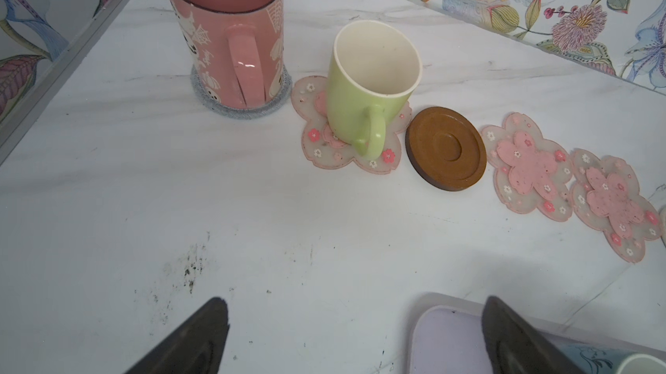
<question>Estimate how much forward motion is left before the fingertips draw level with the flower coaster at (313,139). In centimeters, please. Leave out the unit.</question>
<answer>22</answer>
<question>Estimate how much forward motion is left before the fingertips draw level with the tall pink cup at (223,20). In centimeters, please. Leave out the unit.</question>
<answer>15</answer>
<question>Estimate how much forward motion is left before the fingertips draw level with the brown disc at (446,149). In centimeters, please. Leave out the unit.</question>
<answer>25</answer>
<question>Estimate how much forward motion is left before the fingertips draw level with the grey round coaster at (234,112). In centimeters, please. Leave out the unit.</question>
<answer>22</answer>
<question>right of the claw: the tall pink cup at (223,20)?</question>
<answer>no</answer>
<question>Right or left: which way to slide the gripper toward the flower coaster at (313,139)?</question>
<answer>left</answer>
